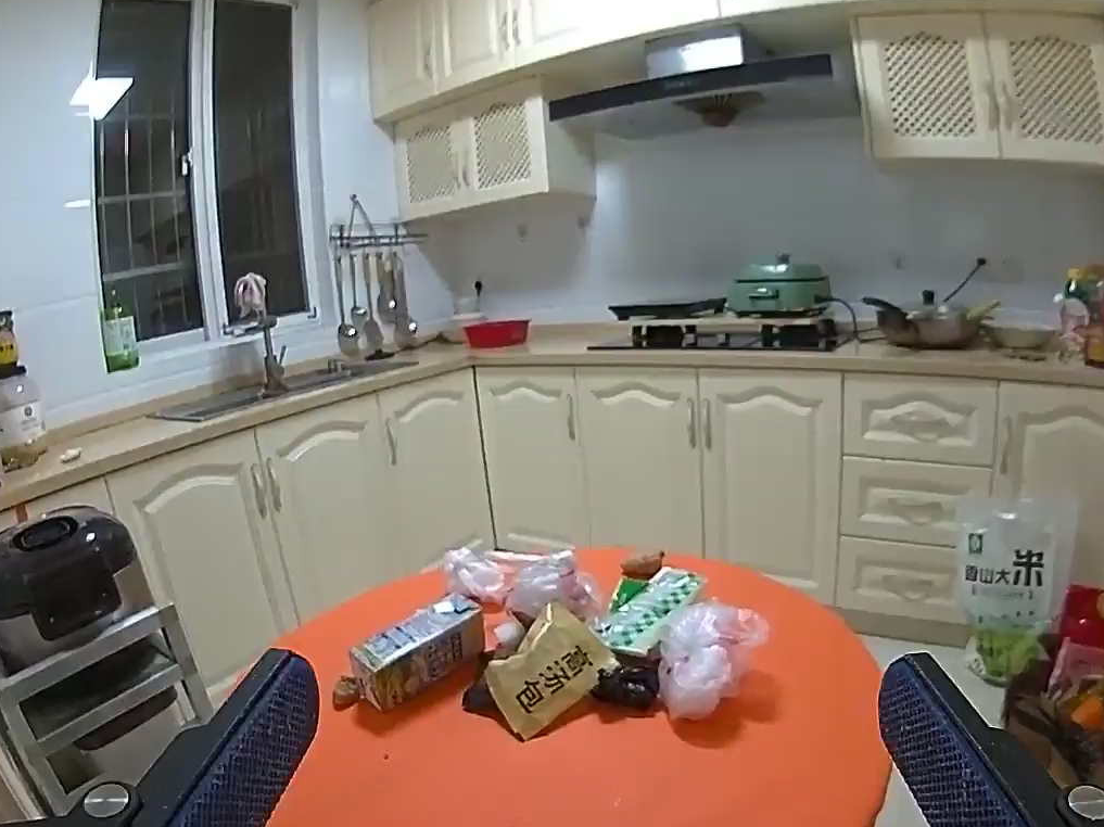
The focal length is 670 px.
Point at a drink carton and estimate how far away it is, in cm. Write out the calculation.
Pixel: (418, 654)
Edge pixels: (401, 619), (436, 682)
Size in the image = √((436 - 401)² + (682 - 619)²) = 72 px
Physical size ≈ 6.0 cm
Depth = focal length × physical size / size in the image = 670 × 6.0 / 72 = 55.8 cm
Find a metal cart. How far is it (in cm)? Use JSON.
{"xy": [88, 659], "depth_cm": 66.1}
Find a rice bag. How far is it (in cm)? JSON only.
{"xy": [1015, 579], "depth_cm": 137.6}
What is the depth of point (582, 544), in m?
2.157
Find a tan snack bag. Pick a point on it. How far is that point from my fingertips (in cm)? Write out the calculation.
Where the fingertips would meet: pixel (598, 656), depth ≈ 12.9 cm
Tan snack bag: pixel (548, 682), depth ≈ 48.9 cm
Ahead = object depth - fingertip depth = 48.9 - 12.9 = 36.0 cm
Right of the fingertips ≈ -3.4 cm
Down from the fingertips ≈ 12.2 cm
Straight-line distance = √(ahead² + right² + down²) = √(36.0² + (-3.4)² + 12.2²) = 38.2 cm
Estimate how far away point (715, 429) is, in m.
1.813
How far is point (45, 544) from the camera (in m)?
0.663
